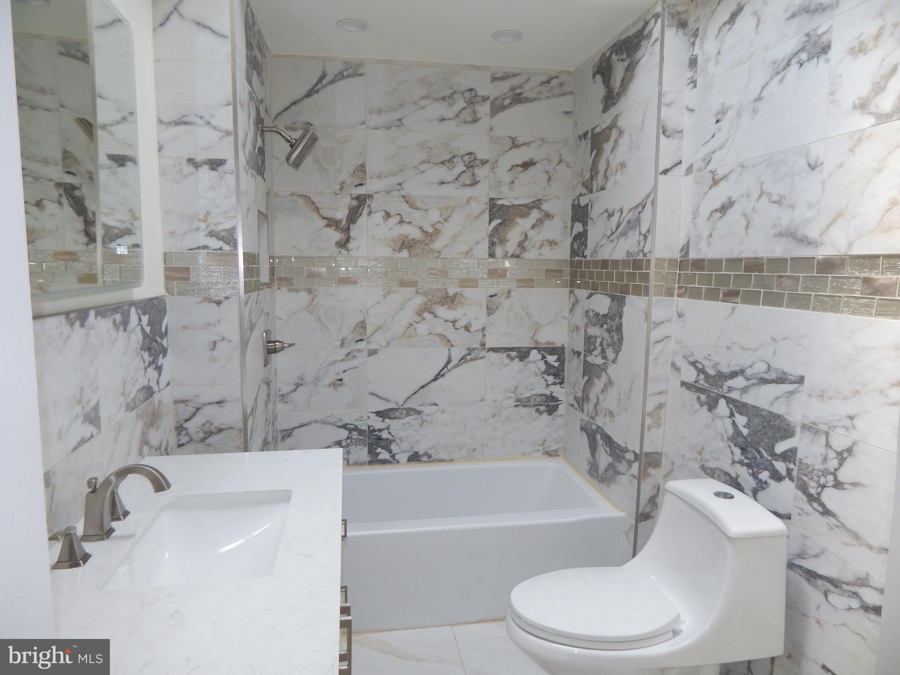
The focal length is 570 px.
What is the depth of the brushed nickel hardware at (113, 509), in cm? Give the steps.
Endpoints: (81, 539), (163, 473)
Real span ≈ 22.6 cm
Span in the image = sqrt((163 - 81)^2 + (539 - 473)^2) = 105 px
Distance from the camera = focal length * real span / span in the image = 570 * 22.6 / 105 = 122.7 cm
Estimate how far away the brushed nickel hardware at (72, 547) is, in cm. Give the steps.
Endpoints: (70, 525), (70, 568)
Real span ≈ 8.2 cm
Span in the image = 568 - 525 = 43 px
Distance from the camera = focal length * real span / span in the image = 570 * 8.2 / 43 = 108.7 cm
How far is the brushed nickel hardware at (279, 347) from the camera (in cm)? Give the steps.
Endpoints: (265, 329), (265, 366)
Real span ≈ 15.9 cm
Span in the image = 366 - 329 = 37 px
Distance from the camera = focal length * real span / span in the image = 570 * 15.9 / 37 = 244.9 cm
